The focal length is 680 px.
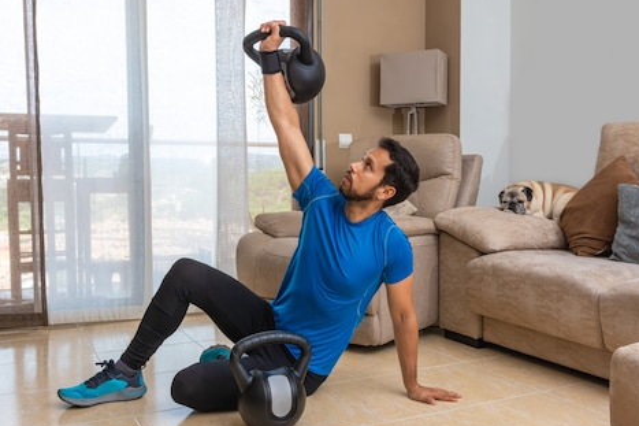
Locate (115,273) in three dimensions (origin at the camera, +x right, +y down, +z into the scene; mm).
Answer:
(-1136, 337, 3868)

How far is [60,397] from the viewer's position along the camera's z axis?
91.2 inches

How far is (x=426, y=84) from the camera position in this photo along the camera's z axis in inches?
174

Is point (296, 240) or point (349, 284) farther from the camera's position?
point (296, 240)

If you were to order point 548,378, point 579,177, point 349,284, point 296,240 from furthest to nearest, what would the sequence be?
1. point 579,177
2. point 296,240
3. point 548,378
4. point 349,284

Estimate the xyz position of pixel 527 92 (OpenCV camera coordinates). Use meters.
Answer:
(1.39, -0.81, 4.52)

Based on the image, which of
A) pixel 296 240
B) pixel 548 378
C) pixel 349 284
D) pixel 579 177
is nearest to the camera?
pixel 349 284

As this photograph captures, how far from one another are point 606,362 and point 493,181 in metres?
2.32

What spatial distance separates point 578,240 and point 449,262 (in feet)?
1.93

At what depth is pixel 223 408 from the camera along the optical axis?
2.27 meters

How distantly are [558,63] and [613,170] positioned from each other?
148 centimetres

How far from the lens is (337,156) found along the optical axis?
181 inches

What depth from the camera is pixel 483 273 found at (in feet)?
9.62

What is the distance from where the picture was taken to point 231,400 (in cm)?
223

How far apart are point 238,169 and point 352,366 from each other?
1.68m

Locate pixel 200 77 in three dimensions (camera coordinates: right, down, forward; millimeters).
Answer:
(-695, -793, 4055)

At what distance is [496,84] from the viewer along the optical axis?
15.2 ft

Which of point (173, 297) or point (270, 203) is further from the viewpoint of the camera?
point (270, 203)

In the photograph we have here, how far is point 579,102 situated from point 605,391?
2.20 meters

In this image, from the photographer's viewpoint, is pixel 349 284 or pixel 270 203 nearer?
pixel 349 284

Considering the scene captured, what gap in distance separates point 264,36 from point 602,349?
1629 millimetres

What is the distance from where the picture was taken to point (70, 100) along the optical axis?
12.4 ft

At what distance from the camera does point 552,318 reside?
8.45 feet
